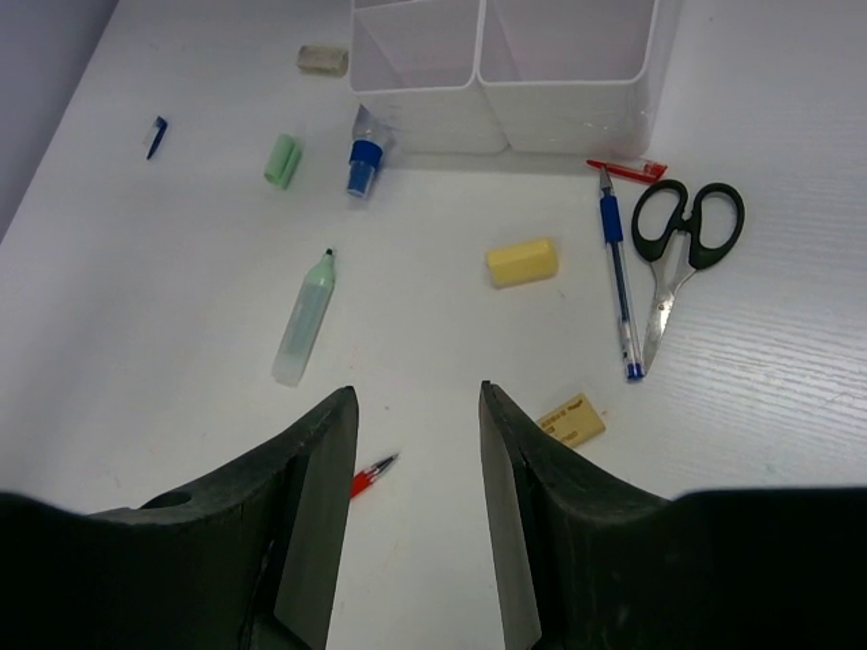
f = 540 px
If the hand keeps moving straight where it points, how far until the fingertips are level with the red pen at (366, 477)?
A. 52.6 centimetres
B. 6.5 centimetres
C. 26.1 centimetres
D. 13.0 centimetres
B. 6.5 centimetres
Measured only along the gripper's pointing direction, how far away from the fingertips is the scissors?
A. 7.0 centimetres
B. 27.4 centimetres
C. 54.2 centimetres
D. 13.8 centimetres
D. 13.8 centimetres
Is the pale-green marker to your left, gripper-wise?
A. No
B. Yes
B. Yes
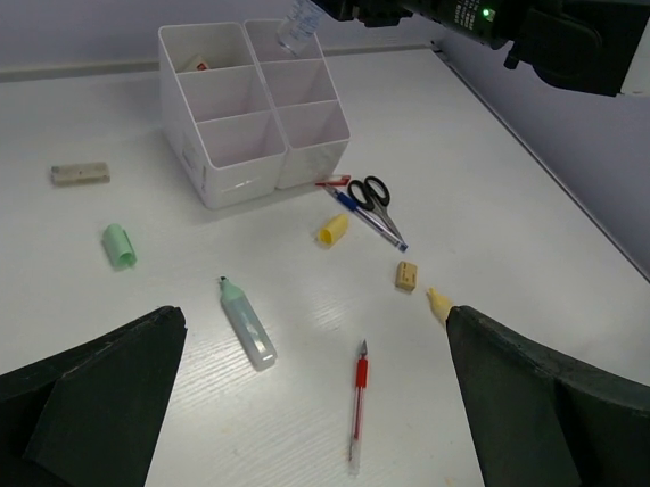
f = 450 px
If the hand keeps moving straight where it points, how far until the fingertips are level with the red pen at (363, 366)?
A. 39.6 centimetres
B. 22.3 centimetres
C. 12.6 centimetres
D. 70.3 centimetres
C. 12.6 centimetres
Measured only along the gripper's pointing direction, how far away from the fingertips is the pale-green marker?
A. 3.6 centimetres
B. 15.2 centimetres
C. 7.4 centimetres
D. 31.1 centimetres
B. 15.2 centimetres
Is the red pen at (363, 366) to your left, gripper-wise?
A. Yes
B. No
B. No
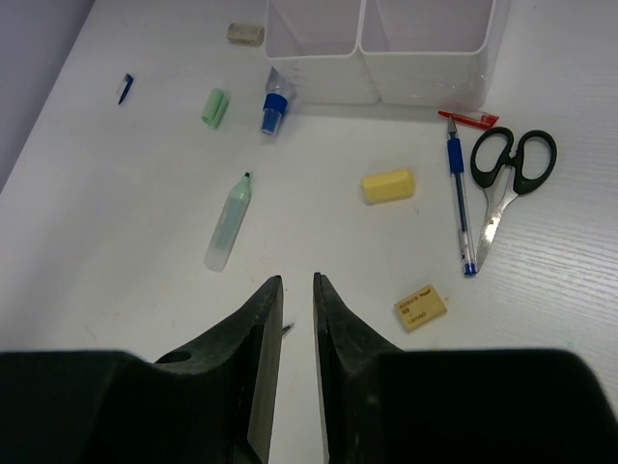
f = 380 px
If the hand keeps moving straight where it points, how far until the fingertips are level with the yellow cap at (389, 186)?
A. 29.2 centimetres
B. 15.1 centimetres
C. 56.4 centimetres
D. 7.8 centimetres
B. 15.1 centimetres
Measured only along the gripper's pointing direction, how far away from the fingertips is the pale-green marker?
A. 8.8 centimetres
B. 16.7 centimetres
B. 16.7 centimetres
Is the yellow cap at (389, 186) to your left, gripper-wise?
A. No
B. Yes
A. No
